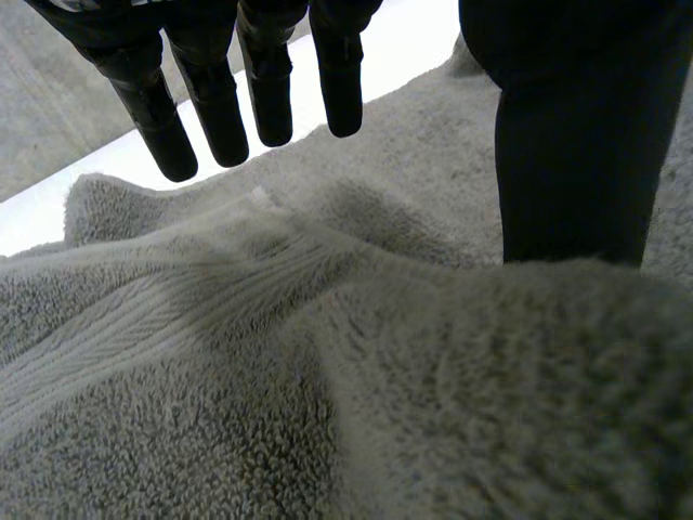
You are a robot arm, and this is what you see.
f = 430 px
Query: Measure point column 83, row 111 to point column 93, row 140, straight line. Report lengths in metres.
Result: roughly 0.039 metres
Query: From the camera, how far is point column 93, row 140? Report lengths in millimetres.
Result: roughly 585 millimetres
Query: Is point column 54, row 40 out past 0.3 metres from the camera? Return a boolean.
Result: true
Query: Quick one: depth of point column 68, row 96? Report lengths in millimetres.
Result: roughly 553 millimetres
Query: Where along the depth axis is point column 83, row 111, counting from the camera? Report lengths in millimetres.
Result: roughly 569 millimetres
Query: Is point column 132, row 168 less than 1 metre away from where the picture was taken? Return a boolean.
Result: true
